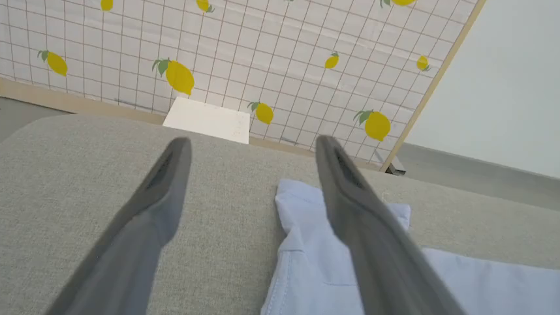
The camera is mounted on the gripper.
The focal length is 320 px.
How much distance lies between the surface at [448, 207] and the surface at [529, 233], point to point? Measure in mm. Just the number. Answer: 111
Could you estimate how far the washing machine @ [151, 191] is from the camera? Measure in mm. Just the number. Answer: not found
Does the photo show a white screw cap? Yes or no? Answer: no
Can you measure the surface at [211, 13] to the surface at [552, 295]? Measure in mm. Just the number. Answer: 721
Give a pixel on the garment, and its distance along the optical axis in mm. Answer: [508, 312], 306 millimeters
